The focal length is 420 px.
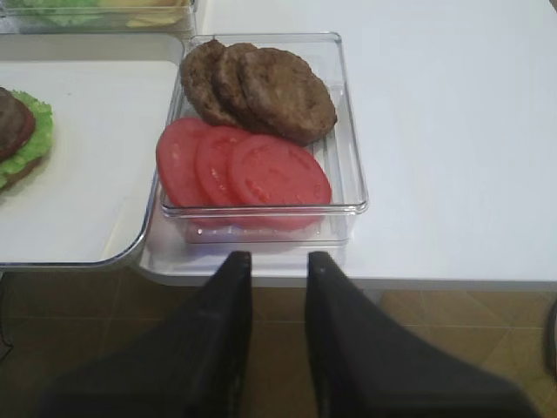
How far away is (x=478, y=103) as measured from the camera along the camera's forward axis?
0.395 metres

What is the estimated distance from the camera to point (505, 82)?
413 millimetres

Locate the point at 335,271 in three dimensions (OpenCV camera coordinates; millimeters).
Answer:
(13, 18, 103)

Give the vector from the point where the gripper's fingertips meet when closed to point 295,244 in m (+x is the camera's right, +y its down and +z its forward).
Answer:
(0.011, 0.010, 0.184)

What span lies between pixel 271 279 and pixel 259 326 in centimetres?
82.9

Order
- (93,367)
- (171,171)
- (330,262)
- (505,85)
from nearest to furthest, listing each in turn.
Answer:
(93,367) → (330,262) → (171,171) → (505,85)

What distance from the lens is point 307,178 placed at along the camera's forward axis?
12.63 inches

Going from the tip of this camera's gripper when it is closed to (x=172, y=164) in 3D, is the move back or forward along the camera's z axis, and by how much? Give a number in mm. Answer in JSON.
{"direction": "forward", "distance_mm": 158}

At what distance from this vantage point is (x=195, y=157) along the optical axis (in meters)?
0.295

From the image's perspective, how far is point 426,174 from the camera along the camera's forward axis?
34.6cm

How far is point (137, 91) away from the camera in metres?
0.403

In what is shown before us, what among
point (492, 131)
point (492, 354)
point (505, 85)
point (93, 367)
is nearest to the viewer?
point (93, 367)

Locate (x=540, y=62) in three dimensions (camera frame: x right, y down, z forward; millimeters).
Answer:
(262, -135, 432)

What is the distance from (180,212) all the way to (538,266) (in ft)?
0.810

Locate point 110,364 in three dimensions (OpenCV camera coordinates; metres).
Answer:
(-0.025, 0.024, 0.062)

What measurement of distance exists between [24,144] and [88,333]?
85.2 centimetres

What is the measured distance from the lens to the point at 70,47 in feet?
1.398

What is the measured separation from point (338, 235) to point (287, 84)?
133 millimetres

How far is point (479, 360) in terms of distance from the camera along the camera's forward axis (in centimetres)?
101.7

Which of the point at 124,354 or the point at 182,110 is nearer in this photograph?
the point at 124,354

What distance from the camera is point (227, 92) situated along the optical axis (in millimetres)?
327

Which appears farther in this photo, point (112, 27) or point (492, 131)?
point (112, 27)

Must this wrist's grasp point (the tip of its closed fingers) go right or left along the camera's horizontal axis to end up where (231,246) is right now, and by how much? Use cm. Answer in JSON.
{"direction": "left", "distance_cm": 3.5}

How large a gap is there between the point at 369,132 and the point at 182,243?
18.6 centimetres

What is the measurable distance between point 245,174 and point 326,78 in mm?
142

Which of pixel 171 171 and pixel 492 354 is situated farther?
pixel 492 354

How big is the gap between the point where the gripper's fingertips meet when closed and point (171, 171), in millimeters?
175
